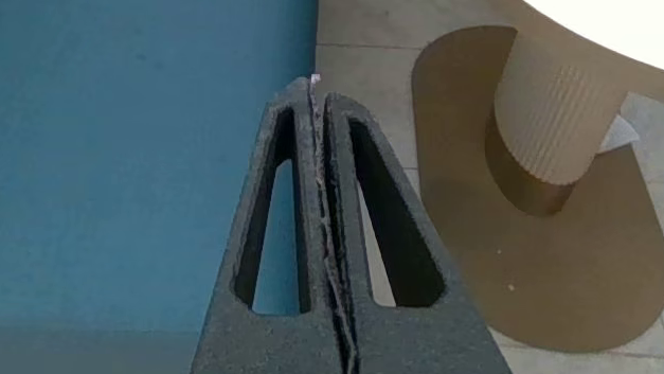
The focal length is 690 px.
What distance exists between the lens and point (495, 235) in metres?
1.186

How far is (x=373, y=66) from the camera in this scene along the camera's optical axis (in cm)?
143.6

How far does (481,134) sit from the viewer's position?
4.347 ft

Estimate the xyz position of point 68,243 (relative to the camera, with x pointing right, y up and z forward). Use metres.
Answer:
(-0.234, -0.050, 0.596)

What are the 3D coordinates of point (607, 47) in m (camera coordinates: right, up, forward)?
(0.142, 0.074, 0.375)

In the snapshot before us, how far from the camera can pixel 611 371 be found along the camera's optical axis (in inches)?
42.66

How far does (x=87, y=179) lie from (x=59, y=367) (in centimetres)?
17.2

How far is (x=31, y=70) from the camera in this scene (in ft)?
2.381

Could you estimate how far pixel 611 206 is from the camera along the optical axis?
1244 mm

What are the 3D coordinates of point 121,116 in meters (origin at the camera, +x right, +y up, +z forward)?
(-0.219, 0.074, 0.694)

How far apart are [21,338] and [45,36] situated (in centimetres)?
36.6

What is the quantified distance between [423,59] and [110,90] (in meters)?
0.855

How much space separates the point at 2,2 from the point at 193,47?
0.845 feet

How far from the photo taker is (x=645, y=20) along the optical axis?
392 millimetres

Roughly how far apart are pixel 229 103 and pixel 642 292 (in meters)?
0.766

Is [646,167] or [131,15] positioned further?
[646,167]

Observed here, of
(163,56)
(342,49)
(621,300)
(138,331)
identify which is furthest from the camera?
(342,49)

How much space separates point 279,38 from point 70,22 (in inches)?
9.82

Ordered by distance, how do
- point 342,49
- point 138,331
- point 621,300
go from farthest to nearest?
point 342,49, point 621,300, point 138,331

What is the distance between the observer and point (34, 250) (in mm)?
588

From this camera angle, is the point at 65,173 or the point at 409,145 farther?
the point at 409,145

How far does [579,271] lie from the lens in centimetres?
116.1

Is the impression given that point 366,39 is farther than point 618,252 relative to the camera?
Yes
